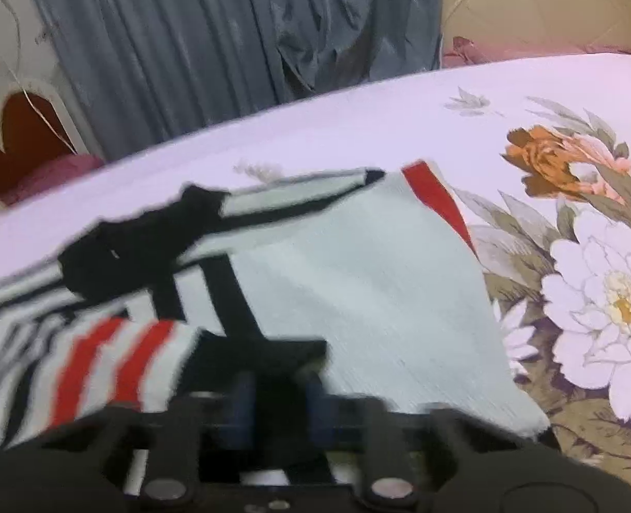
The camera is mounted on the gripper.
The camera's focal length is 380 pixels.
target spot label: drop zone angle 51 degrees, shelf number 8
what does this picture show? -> it shows a striped knit top laid out on a flowery bed sheet, with a black gripper in front of it.
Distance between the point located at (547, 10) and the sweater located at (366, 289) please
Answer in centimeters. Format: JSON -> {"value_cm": 191.6}
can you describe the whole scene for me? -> a knit garment in white, black and red is lying on a bed covered with a pale sheet printed with big flowers. dark gray curtains hang in the background, and there's something brown and rounded off to the left. the black gripper shows along the bottom edge.
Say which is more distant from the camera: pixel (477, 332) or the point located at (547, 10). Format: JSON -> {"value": "point located at (547, 10)"}
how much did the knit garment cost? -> can't tell from the photo
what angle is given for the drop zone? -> 51 degrees
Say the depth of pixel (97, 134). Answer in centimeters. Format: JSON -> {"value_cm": 134.4}
